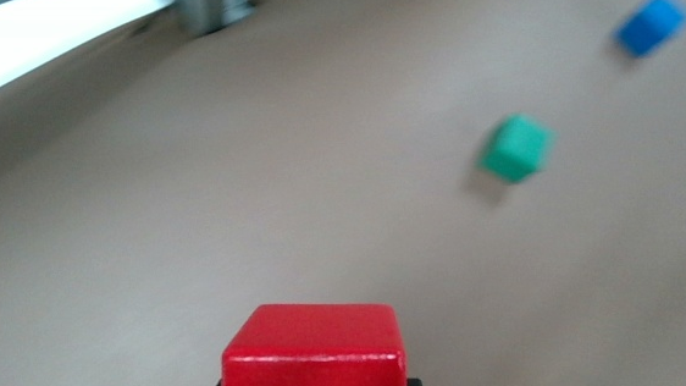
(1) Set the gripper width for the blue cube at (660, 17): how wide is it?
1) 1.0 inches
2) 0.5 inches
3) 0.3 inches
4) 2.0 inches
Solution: 4
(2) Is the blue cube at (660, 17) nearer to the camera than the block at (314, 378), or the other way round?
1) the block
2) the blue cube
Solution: 1
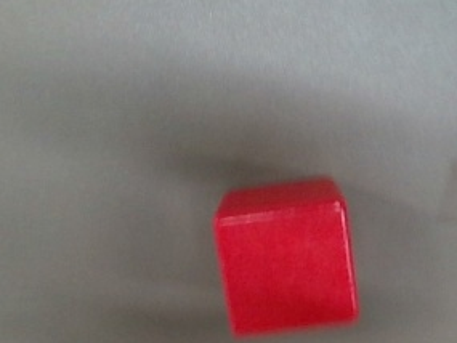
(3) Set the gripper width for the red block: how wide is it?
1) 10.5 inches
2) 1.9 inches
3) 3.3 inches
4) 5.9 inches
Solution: 2
